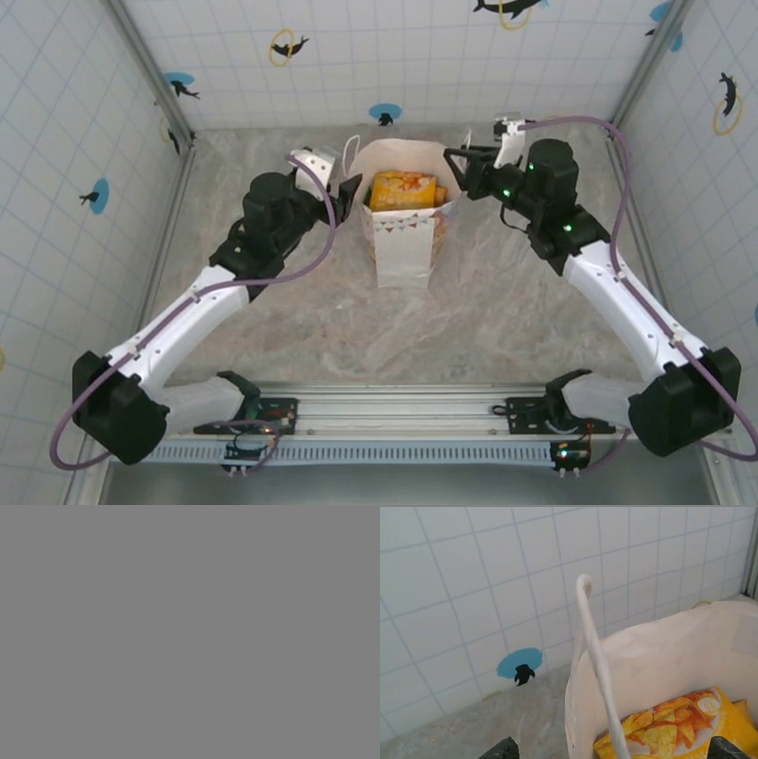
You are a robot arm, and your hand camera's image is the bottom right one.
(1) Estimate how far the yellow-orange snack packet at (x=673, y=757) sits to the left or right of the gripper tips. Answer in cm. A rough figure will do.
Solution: Right by 5cm.
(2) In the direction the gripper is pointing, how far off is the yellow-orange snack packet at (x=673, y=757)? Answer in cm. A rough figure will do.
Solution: 11cm.
